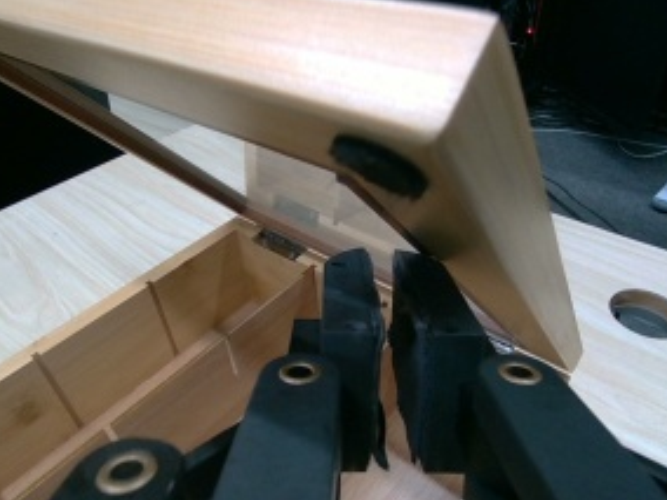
1. Tell me how far into the scene the surface at [308, 311] sits, measured from the camera. Give it in cm. A rough figure will do. Don't use digits.
Thirty-one centimetres
2. Find the box and give the pixel.
[15, 383]
